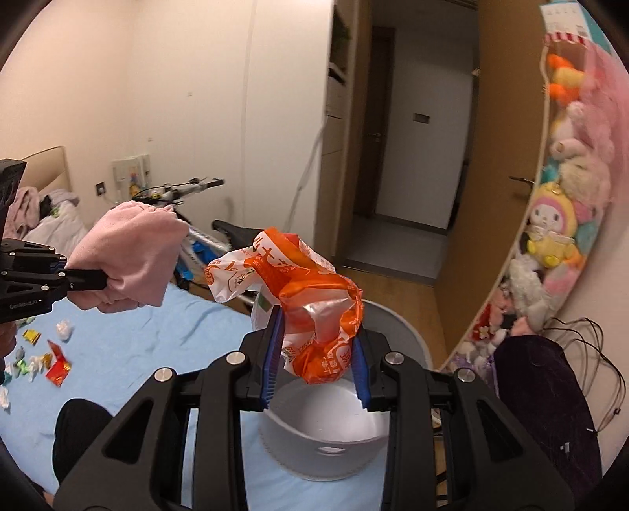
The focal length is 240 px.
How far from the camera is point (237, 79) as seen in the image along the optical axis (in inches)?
36.10

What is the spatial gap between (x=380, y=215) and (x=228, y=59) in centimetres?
239.9

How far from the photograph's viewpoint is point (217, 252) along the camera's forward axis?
3.365 ft

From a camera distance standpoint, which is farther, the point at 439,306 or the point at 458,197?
the point at 458,197

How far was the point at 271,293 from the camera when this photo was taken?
0.12m

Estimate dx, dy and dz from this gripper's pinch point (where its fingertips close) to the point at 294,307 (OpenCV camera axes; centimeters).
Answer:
(-1.1, -1.0, -1.3)

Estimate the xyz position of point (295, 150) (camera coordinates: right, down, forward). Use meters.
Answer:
(-0.089, -0.462, 1.025)

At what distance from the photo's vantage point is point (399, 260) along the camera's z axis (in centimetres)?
207.0

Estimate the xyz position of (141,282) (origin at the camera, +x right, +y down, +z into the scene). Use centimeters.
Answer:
(-13.8, 2.3, 15.6)

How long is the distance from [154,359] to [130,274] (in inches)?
20.09

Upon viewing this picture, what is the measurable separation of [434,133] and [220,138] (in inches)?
88.41

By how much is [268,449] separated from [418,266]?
1956 millimetres

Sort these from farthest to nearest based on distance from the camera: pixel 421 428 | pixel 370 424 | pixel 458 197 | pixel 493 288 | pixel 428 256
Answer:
pixel 458 197
pixel 428 256
pixel 493 288
pixel 370 424
pixel 421 428

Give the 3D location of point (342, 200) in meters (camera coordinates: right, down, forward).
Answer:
(0.194, -0.363, 1.650)

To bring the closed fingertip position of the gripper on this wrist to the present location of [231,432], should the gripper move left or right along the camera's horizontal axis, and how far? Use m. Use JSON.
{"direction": "left", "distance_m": 0.023}

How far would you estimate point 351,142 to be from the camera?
144.9 cm

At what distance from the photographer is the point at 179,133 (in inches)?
45.04

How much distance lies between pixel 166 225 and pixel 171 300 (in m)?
0.66

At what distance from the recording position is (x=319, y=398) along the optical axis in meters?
0.46

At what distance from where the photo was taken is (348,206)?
171.9 cm

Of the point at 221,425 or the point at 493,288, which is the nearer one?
the point at 221,425

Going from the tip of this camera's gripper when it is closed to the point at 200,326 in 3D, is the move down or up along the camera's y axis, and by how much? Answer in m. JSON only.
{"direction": "down", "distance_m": 0.176}

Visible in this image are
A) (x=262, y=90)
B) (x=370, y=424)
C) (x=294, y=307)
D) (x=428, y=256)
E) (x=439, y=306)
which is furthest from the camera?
(x=428, y=256)

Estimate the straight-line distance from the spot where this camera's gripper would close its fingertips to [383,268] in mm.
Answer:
1894

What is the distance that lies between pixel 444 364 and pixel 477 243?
0.66 m

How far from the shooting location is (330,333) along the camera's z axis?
114mm

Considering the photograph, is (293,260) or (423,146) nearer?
(293,260)
